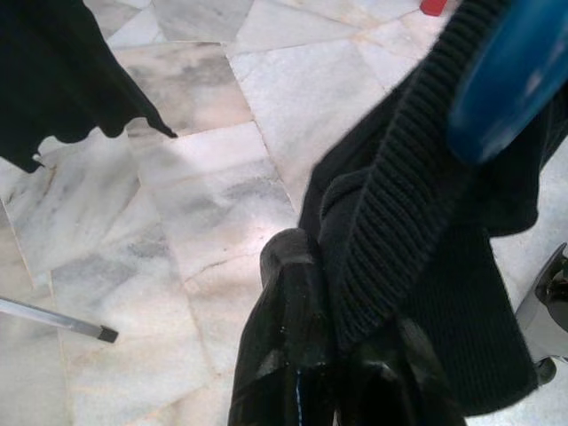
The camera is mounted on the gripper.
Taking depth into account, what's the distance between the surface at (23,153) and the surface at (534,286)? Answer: About 36.2 inches.
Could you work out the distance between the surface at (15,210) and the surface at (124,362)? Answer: About 18.8 inches.
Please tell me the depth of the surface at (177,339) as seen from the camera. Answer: About 27.7 inches.
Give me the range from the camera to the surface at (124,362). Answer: About 27.4 inches.
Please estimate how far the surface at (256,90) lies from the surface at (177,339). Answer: About 24.7 inches.
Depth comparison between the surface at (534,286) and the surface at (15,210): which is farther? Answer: The surface at (15,210).
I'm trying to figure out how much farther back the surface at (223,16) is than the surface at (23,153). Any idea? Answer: About 12.6 inches.
